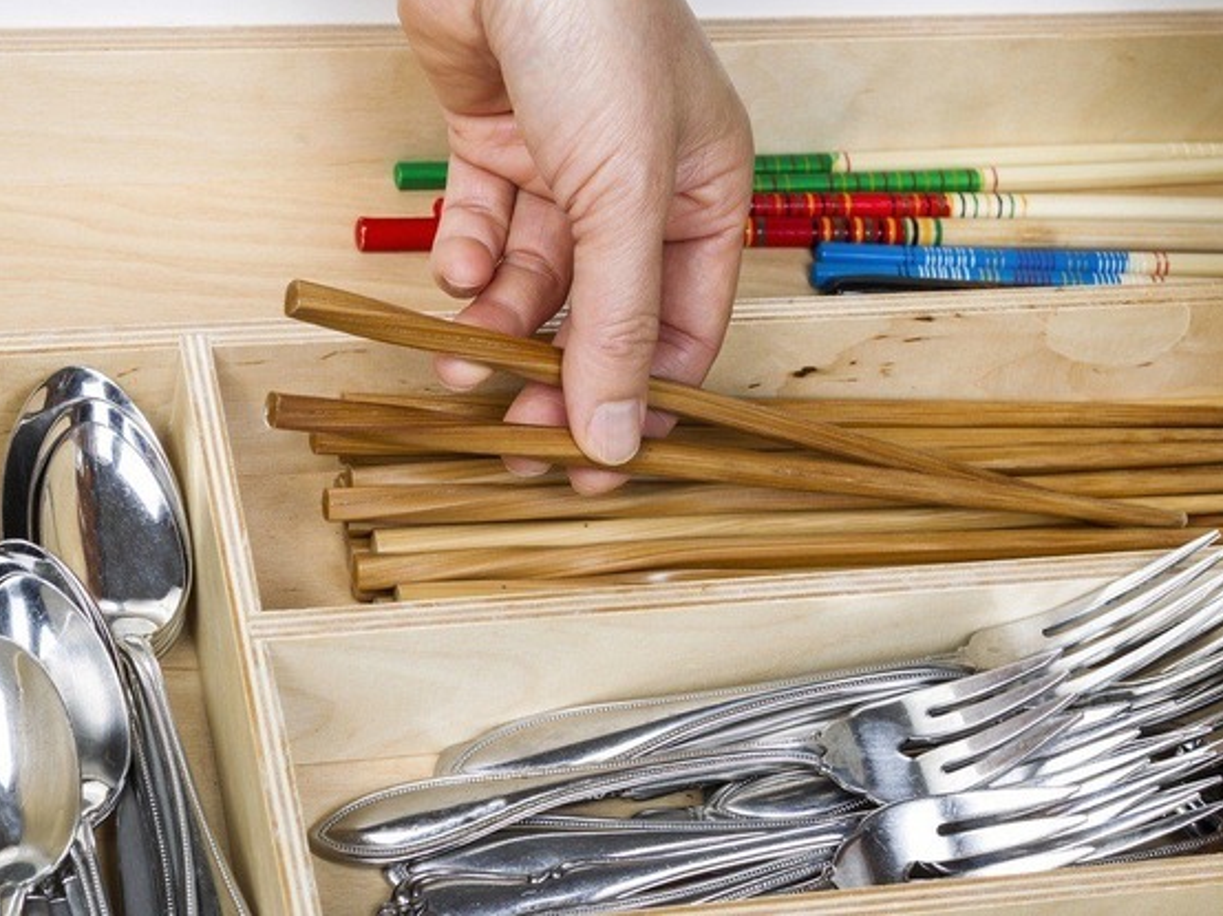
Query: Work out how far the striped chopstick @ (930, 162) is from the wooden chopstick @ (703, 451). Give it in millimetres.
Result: About 133 mm
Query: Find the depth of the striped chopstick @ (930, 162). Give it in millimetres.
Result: About 742 mm
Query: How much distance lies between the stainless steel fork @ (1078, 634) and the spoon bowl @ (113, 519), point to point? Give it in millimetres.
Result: About 198 mm
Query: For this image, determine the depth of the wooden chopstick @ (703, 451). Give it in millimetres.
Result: About 640 mm
